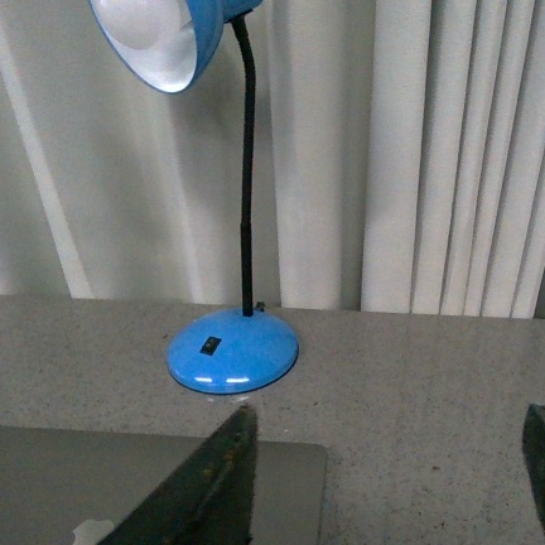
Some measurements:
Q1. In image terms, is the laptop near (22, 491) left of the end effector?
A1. Yep

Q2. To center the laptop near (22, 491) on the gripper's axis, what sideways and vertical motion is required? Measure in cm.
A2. Left: 25.7 centimetres; down: 24.8 centimetres

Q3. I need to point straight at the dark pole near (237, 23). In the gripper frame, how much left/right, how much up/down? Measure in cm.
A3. Left: 9.6 centimetres; up: 6.7 centimetres

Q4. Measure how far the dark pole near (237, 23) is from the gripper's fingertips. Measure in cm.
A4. Around 41.7 centimetres

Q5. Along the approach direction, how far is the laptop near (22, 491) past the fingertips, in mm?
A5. Around 187 millimetres

